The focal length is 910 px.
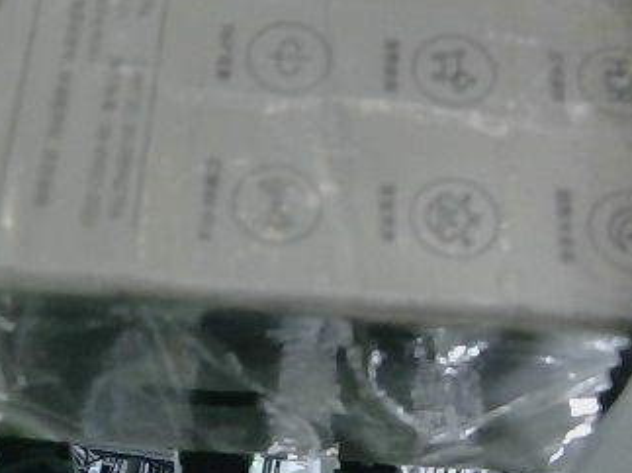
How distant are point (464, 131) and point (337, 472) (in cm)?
10.5

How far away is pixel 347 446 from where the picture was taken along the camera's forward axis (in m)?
0.154

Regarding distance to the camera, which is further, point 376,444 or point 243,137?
point 376,444

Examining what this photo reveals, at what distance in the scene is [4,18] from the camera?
10.0 cm

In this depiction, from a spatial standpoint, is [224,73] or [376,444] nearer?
[224,73]

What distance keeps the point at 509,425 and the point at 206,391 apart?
0.044m

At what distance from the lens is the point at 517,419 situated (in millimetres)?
127

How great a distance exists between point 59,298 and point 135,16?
0.033 m

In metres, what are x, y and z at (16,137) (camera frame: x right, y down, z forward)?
(-0.031, -0.010, 0.095)

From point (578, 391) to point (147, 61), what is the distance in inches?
2.55

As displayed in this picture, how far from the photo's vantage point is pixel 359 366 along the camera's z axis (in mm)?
109

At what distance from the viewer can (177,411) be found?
0.445 ft

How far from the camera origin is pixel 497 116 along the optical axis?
10.0cm

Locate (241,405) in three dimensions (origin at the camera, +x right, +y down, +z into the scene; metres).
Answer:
(-0.011, 0.025, 0.130)

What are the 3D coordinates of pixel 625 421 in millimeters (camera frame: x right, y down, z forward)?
(28, 17, 82)

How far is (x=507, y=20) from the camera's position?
104 millimetres

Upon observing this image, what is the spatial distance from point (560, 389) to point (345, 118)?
0.044 m

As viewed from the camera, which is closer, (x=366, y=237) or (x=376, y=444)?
(x=366, y=237)

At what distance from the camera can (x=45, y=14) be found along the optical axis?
0.101 meters

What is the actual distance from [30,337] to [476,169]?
0.054 metres

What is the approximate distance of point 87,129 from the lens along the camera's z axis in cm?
9.6
